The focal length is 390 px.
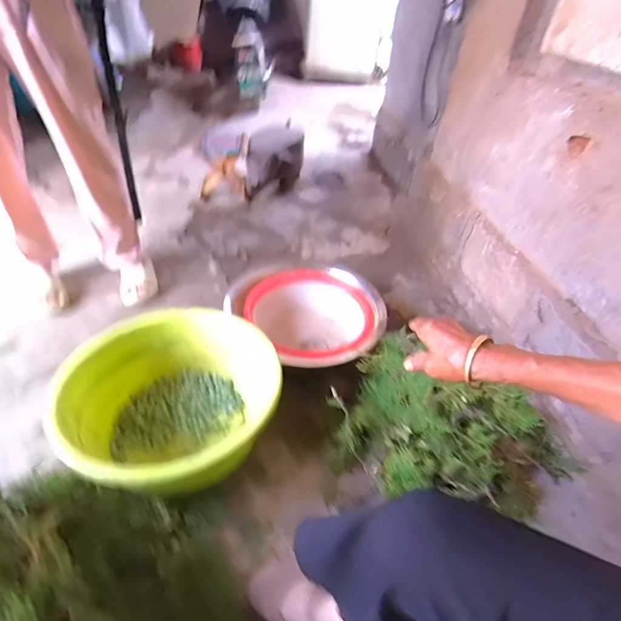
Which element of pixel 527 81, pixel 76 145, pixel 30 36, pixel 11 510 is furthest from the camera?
pixel 527 81

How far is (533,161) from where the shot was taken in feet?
3.459

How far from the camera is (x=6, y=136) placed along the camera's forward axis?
0.968 m

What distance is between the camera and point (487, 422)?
0.910m

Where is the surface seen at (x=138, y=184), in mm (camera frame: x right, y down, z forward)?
(-833, -613, 1876)

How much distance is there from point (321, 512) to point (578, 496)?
563 mm

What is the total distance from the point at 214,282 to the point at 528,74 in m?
1.163

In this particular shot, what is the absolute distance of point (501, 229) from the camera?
123.0 cm

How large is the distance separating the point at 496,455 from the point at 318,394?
44.3 cm

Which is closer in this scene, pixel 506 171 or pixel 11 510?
pixel 11 510

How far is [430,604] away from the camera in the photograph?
1.190ft

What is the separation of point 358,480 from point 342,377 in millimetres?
266

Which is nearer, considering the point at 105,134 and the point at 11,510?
the point at 11,510

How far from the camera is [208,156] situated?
1731 mm

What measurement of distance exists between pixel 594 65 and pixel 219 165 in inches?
54.89

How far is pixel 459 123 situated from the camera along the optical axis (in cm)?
154.0

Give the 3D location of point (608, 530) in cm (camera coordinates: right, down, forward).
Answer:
(60.7, 44.8, 78.9)

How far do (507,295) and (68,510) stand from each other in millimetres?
1192

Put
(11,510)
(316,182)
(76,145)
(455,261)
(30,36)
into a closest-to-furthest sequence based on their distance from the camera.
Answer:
1. (11,510)
2. (30,36)
3. (76,145)
4. (455,261)
5. (316,182)

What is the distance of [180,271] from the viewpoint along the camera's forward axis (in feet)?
4.729

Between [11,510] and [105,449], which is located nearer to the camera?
[11,510]

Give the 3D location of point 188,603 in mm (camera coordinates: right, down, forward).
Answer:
(-210, 503, 665)

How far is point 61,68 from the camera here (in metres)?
0.882
